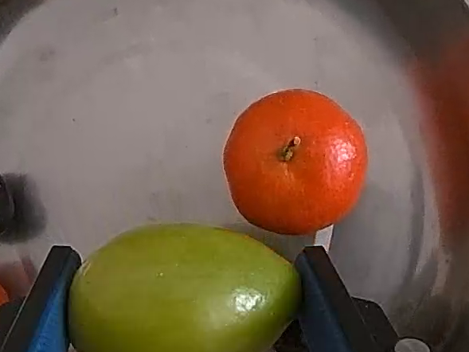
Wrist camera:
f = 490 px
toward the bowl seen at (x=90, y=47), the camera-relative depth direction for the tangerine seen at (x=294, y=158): farther
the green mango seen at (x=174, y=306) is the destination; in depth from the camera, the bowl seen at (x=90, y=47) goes closer
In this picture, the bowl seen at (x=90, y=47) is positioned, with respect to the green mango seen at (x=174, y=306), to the left.
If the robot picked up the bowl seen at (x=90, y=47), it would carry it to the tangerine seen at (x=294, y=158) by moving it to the right in the frame.
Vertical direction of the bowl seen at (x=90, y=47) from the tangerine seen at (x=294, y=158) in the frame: up
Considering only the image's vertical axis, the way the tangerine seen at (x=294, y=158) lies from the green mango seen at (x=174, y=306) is up.
